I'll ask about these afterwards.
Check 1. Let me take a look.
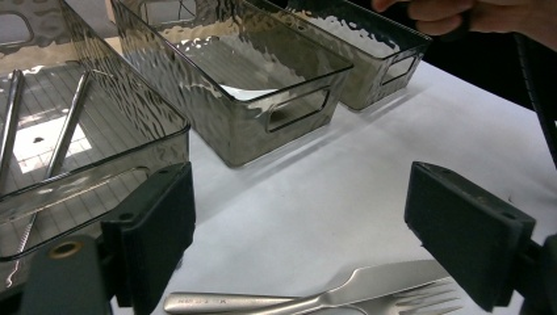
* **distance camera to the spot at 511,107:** 47.3 cm.
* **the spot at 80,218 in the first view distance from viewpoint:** 20.6 cm.
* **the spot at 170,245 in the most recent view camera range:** 7.8 cm.
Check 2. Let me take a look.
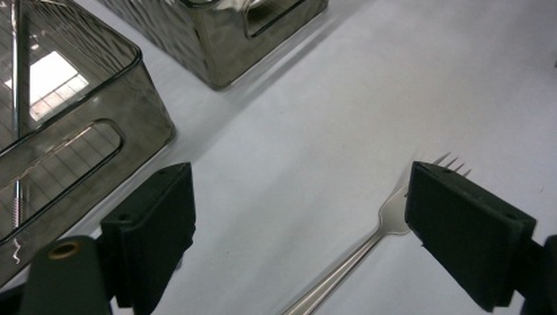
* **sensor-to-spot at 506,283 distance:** 6.5 cm.
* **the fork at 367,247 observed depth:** 17.9 cm.
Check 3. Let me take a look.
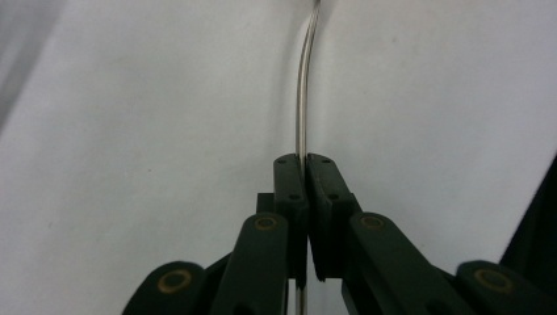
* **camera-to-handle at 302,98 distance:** 12.2 cm.
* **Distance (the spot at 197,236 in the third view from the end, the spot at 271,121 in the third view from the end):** 15.7 cm.
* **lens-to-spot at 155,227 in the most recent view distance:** 12.0 cm.
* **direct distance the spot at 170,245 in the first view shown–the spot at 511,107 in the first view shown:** 58.7 cm.
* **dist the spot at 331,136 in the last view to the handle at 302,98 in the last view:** 2.1 cm.
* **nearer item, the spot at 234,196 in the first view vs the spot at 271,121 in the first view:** The spot at 234,196 in the first view.
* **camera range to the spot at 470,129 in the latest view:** 12.6 cm.
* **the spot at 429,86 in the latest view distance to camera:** 12.5 cm.
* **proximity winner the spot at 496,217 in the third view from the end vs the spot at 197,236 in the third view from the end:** The spot at 496,217 in the third view from the end.
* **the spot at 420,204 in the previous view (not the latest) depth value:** 9.0 cm.
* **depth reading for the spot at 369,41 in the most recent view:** 12.3 cm.
